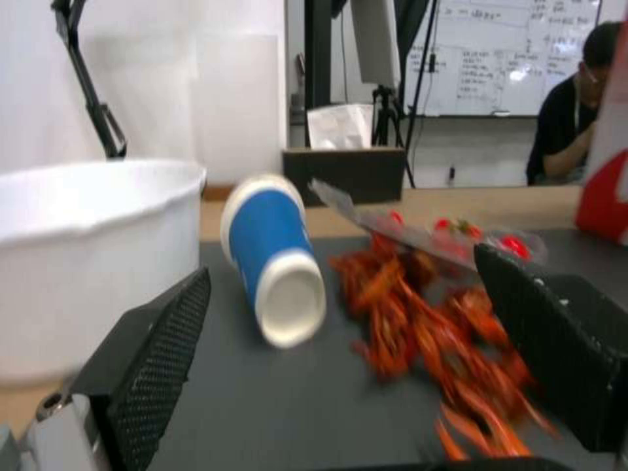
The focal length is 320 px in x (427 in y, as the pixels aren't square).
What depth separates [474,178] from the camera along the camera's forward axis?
2886 mm

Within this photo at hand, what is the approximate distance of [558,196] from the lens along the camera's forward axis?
64.7cm

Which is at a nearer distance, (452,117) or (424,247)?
(424,247)

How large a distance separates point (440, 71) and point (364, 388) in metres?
2.610

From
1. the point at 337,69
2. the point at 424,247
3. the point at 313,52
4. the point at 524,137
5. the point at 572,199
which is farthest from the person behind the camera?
the point at 524,137

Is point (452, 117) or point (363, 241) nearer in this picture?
point (363, 241)

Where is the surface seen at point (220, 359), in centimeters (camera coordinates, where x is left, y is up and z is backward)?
(7.2, -7.1, -24.8)

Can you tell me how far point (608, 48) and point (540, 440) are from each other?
6.327ft

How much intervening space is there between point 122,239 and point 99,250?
0.014 metres

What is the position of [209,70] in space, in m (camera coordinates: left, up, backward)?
(0.190, 0.234, -0.584)

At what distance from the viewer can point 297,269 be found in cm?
24.0

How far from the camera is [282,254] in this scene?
0.806 ft

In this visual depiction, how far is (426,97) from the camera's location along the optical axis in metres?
2.471

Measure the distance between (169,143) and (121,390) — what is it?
658mm

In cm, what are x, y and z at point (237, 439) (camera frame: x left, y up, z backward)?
(4.5, -9.1, -19.1)

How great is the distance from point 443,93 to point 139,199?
2557 mm

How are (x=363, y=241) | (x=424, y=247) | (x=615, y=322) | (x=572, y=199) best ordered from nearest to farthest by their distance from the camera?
(x=615, y=322), (x=424, y=247), (x=363, y=241), (x=572, y=199)

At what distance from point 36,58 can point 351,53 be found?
2.072m

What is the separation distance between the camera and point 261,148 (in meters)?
0.631

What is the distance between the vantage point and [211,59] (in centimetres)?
57.9

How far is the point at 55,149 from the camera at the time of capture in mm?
636

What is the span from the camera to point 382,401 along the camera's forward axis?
8.39 inches

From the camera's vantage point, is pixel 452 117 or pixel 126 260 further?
pixel 452 117
